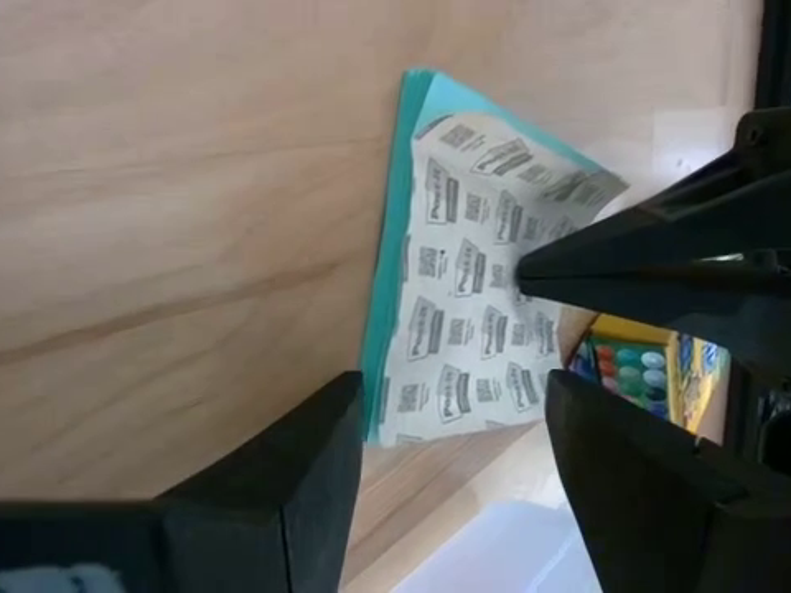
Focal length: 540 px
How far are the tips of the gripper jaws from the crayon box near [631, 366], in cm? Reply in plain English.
Measured at the fingertips, my distance to the crayon box near [631, 366] is 10.3 cm.
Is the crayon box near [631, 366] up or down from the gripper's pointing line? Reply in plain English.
To aim directly at the crayon box near [631, 366], the end effector must shift, in its own frame, down.
